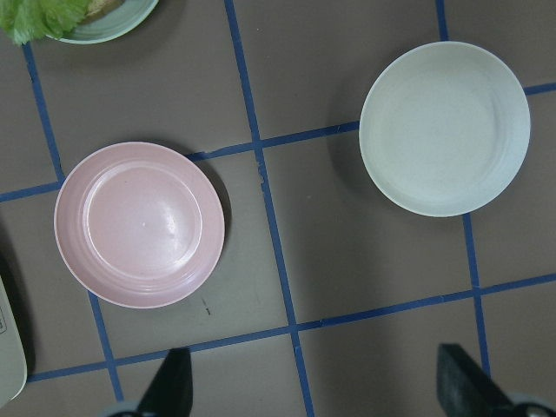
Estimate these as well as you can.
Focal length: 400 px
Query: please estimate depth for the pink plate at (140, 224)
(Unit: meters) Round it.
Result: I'd estimate 0.50 meters.
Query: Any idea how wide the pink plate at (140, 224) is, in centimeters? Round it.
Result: Looks like 20 centimeters.
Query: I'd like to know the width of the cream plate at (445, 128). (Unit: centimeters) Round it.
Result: About 20 centimeters.
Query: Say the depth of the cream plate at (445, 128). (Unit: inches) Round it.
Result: Roughly 19 inches.
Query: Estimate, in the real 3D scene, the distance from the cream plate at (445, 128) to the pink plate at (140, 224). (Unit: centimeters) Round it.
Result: Around 39 centimeters.
